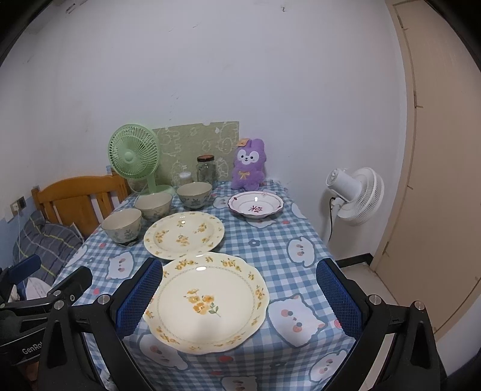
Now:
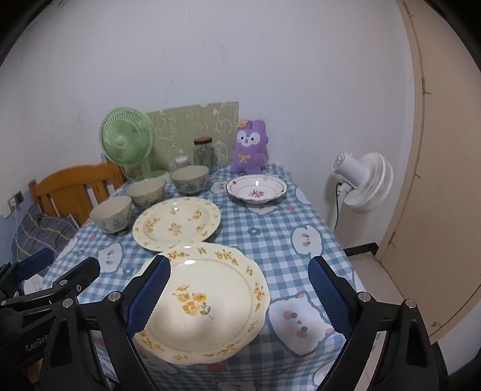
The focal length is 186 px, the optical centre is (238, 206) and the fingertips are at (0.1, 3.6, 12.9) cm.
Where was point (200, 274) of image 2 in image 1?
[209, 279]
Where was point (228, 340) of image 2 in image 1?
[234, 332]
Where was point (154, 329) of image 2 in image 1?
[169, 326]
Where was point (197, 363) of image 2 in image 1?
[209, 352]
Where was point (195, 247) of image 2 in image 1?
[203, 257]
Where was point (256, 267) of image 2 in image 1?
[257, 273]
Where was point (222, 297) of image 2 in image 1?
[228, 297]
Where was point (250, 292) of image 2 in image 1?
[252, 293]
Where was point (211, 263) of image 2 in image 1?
[217, 269]
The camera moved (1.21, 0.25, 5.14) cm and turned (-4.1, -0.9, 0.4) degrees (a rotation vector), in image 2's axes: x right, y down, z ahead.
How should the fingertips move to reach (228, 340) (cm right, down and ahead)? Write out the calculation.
Same point in image 1: (234, 332)
Lens distortion: noticeable, but triangulation still works here
Without the rotation = (234, 332) rotated by (4.1, 0.9, -0.4) degrees = (238, 313)
Shift in y = 313 - 340 = -27 px
Pixels from centre = 313 - 206 = 107 px
Depth = (focal length * move down - pixels from centre * move ahead) / shift = (186 * 0.25 - 107 * 5.14) / (-27) = (46.5 - 549.98) / (-27) = -503.48 / (-27) = 18.6 cm
Right of the camera ~ -1.4 cm
Down from the camera ~ 16.5 cm
From the fingertips = (right, down, depth) - fingertips = (-1.4, 16.5, 18.6) - (0.1, 3.6, 12.9) = (-1.5, 12.9, 5.7) cm
Between the fingers? no
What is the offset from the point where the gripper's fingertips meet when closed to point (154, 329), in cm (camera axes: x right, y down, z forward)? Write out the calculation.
Same point in image 1: (169, 326)
Lens distortion: too large to triangulate
Depth by eye ~ 19.7 cm
Right of the camera ~ -11.7 cm
Down from the camera ~ 17.1 cm
From the fingertips = (right, down, depth) - fingertips = (-11.7, 17.1, 19.7) - (0.1, 3.6, 12.9) = (-11.8, 13.5, 6.8) cm
Between the fingers? no
